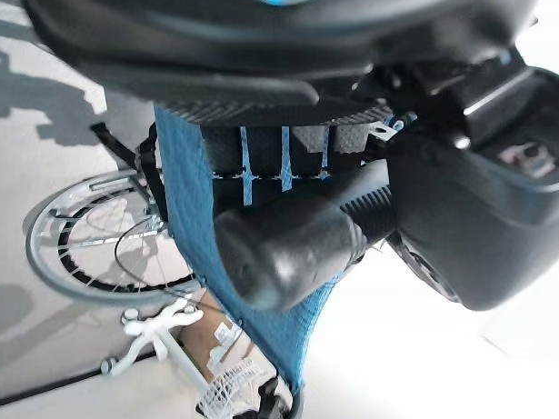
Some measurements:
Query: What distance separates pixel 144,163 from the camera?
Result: 27.1 in
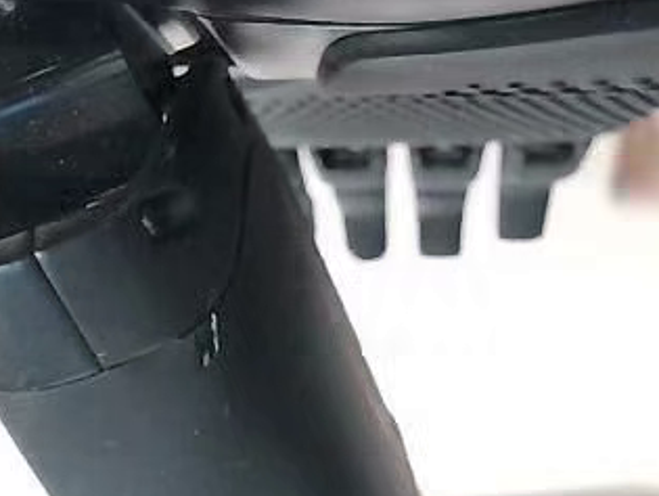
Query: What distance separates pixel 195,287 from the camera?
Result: 2.6 in
